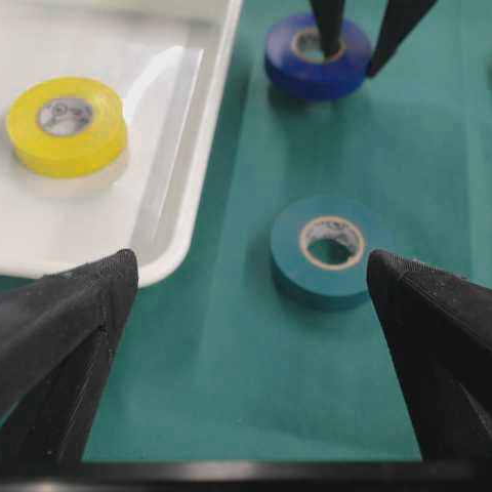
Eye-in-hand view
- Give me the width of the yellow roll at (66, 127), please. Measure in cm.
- roughly 7.1 cm
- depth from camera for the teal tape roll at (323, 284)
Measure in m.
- roughly 0.361 m
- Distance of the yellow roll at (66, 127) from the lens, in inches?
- roughly 16.8 in
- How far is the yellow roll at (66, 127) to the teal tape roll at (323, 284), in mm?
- roughly 199 mm
